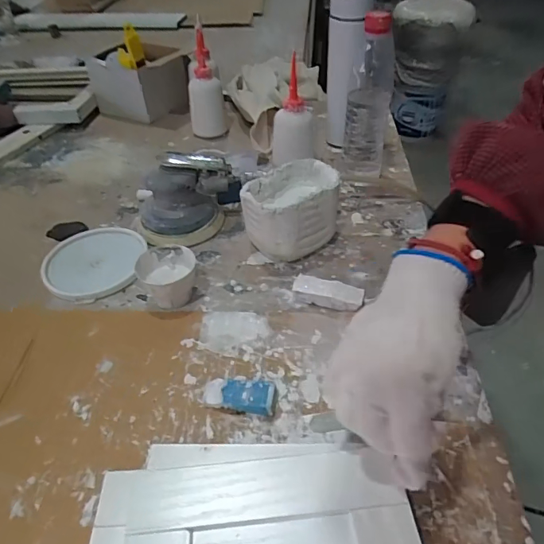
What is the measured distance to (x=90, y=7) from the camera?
1.428 m

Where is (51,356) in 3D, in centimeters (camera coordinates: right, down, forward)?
(-21.7, 8.3, 44.0)

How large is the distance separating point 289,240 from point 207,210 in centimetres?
13.1

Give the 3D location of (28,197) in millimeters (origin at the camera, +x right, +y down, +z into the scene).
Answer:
(-354, -108, 649)

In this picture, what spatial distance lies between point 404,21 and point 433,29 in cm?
16.0

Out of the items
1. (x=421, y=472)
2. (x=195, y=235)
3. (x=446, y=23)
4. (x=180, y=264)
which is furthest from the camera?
(x=446, y=23)

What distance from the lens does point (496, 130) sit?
0.301 metres

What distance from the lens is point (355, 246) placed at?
55.9 cm

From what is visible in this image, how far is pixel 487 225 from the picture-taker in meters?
0.315

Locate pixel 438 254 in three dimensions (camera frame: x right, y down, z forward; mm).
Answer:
(111, -11, 298)

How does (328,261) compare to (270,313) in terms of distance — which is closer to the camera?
(270,313)

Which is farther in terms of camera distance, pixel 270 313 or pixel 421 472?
pixel 270 313

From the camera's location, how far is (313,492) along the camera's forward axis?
293 mm

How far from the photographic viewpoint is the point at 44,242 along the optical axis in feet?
1.938

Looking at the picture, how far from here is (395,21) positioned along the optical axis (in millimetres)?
2213

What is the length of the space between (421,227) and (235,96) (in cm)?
43.5

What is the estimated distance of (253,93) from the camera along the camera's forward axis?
0.888 metres

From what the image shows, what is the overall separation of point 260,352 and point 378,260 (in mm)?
197

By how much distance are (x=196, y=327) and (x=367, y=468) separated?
225mm

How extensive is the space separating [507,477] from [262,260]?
32.8 cm

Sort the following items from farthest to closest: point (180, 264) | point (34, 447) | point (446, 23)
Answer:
point (446, 23) → point (180, 264) → point (34, 447)

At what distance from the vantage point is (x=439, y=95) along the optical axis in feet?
7.628

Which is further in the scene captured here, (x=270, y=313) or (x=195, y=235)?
(x=195, y=235)
